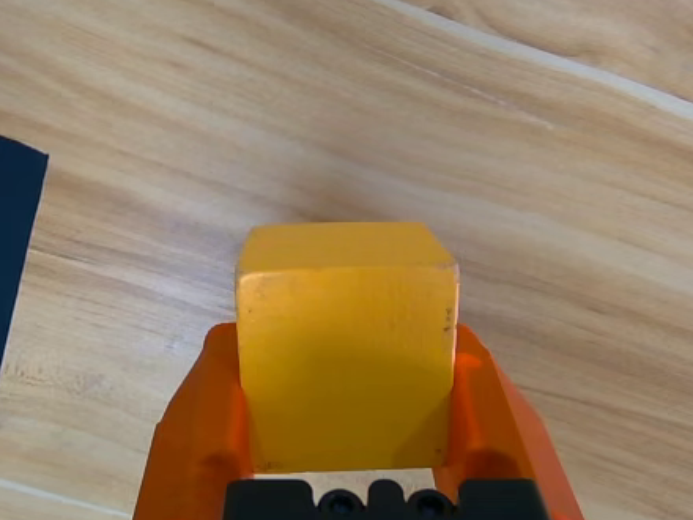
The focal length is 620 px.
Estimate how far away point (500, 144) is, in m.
0.221
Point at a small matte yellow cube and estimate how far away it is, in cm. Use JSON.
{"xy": [348, 306], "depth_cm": 10.7}
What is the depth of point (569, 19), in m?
0.211
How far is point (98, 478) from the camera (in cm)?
24.8
